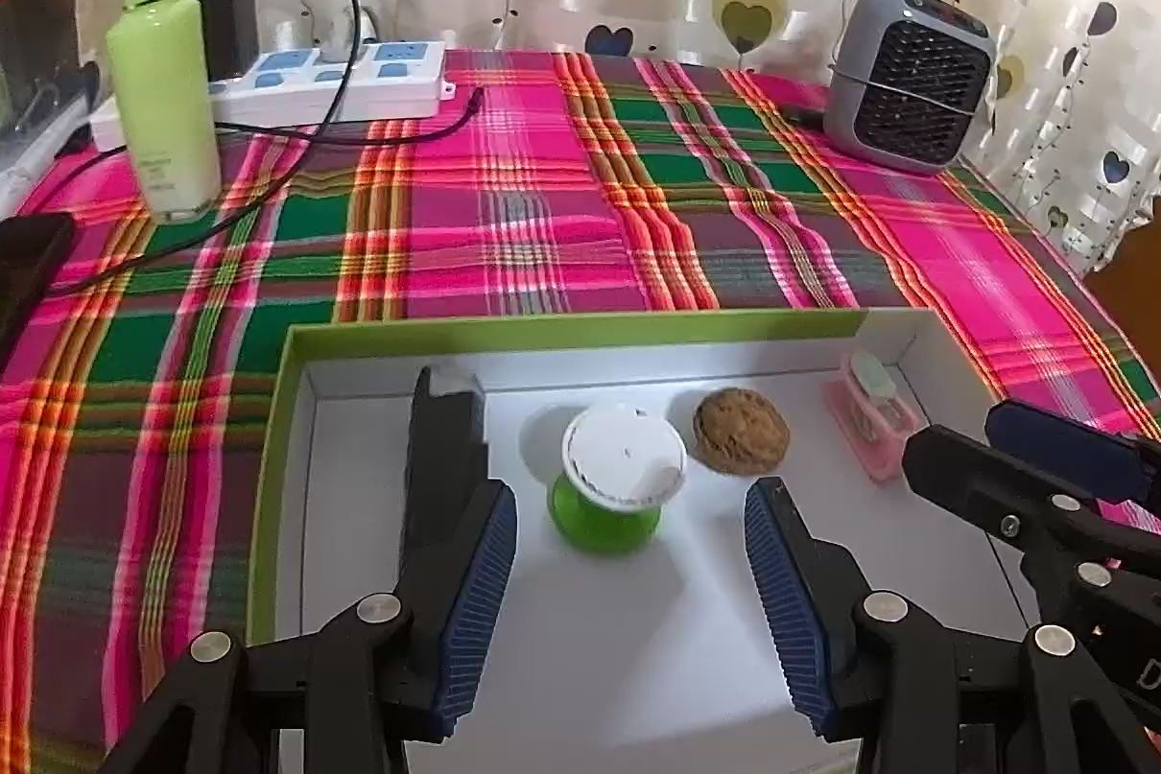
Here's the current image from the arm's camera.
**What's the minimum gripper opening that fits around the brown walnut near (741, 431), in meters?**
0.032 m

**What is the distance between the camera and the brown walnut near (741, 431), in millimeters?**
177 mm

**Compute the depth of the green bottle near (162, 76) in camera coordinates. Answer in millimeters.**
178 mm

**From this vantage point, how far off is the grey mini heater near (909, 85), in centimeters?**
34.4 cm

